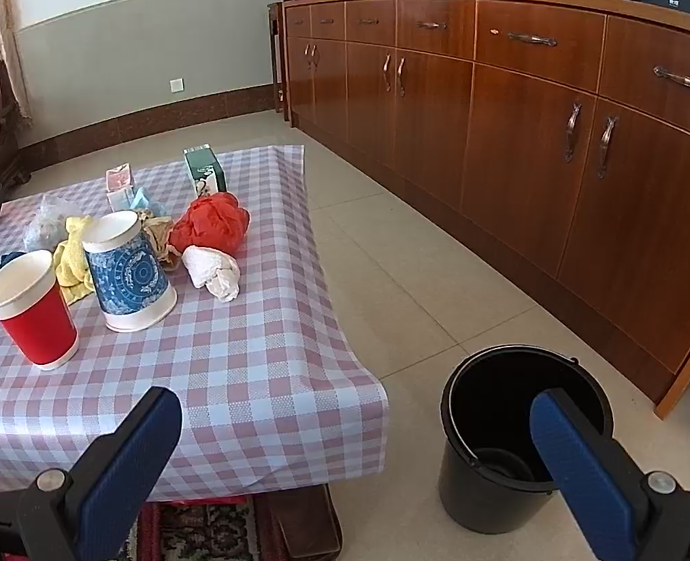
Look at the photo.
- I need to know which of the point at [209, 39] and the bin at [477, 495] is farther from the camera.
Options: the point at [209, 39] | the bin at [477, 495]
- the point at [209, 39]
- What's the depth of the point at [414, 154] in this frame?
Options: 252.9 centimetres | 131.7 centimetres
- 131.7 centimetres
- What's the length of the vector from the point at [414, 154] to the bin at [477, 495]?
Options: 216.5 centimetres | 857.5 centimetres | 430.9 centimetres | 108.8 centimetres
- 108.8 centimetres
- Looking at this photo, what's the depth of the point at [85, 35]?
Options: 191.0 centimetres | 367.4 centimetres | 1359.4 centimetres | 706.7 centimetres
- 191.0 centimetres
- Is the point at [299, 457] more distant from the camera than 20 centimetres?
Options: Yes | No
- Yes
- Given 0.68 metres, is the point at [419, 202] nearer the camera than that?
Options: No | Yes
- No
